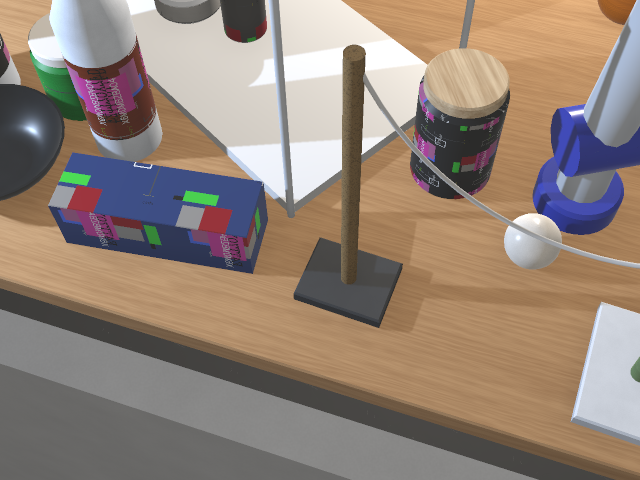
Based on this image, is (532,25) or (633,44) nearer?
(633,44)

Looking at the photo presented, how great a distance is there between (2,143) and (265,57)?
1.054 ft

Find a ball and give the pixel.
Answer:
(529, 247)

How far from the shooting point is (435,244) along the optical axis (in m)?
0.88

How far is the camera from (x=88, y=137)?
964mm

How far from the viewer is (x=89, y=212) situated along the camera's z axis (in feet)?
2.70

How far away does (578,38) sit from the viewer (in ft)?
3.40

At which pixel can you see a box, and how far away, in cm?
(161, 212), 82.0 cm

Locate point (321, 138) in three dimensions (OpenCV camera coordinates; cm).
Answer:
(0.2, -11.4, 93.7)

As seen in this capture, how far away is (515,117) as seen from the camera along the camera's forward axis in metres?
0.97

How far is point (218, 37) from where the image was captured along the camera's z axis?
3.366 feet

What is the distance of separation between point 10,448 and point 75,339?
0.518 ft

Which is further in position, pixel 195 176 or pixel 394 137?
pixel 394 137

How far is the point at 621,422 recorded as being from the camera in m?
0.75

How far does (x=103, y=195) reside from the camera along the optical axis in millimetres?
832

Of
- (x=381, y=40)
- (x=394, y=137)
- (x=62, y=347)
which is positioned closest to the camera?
(x=62, y=347)

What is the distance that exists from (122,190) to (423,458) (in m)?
0.61

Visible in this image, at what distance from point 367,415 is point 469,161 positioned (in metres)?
0.79

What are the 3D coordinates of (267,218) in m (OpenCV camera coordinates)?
(-0.056, -0.023, 0.891)
